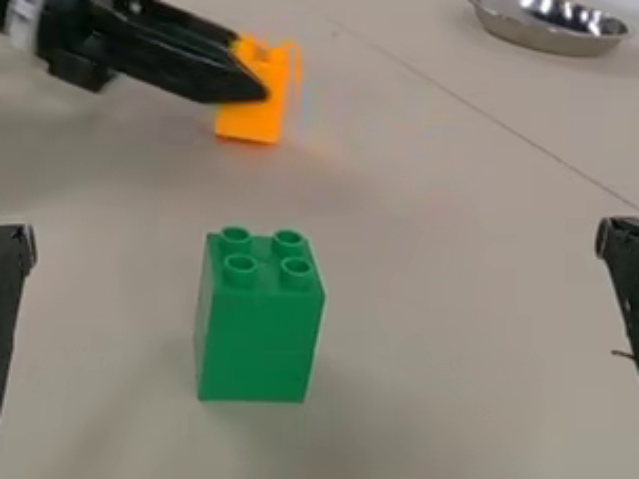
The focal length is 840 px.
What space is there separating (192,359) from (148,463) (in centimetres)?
4.7

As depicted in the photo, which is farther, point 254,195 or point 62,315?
point 254,195

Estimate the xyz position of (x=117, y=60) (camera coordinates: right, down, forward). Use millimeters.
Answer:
(-92, -82, 370)

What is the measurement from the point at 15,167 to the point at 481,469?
0.758ft

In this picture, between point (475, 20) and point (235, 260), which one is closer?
point (235, 260)

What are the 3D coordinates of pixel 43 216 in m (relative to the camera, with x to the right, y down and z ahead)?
(-0.109, -0.009, 0.324)

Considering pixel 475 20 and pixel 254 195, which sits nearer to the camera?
pixel 254 195

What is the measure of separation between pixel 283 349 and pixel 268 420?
2.2 centimetres

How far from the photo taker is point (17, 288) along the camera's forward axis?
0.102m

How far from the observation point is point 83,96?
0.432 meters

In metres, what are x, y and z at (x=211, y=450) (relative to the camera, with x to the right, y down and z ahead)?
(-0.030, 0.058, 0.233)

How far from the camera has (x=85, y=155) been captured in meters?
0.375

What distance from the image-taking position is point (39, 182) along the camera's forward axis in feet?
1.138

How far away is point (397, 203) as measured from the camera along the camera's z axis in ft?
1.269

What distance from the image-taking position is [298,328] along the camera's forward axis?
0.792 feet

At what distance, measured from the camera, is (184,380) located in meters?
0.257

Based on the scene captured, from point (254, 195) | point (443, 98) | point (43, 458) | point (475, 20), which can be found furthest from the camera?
point (475, 20)

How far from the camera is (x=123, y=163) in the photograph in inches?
14.68

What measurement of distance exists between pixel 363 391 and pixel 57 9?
217 millimetres

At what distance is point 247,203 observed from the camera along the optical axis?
36.0cm

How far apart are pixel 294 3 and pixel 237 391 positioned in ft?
1.644

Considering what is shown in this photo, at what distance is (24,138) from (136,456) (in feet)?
0.677

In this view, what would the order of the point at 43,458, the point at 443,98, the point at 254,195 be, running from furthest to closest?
the point at 443,98
the point at 254,195
the point at 43,458
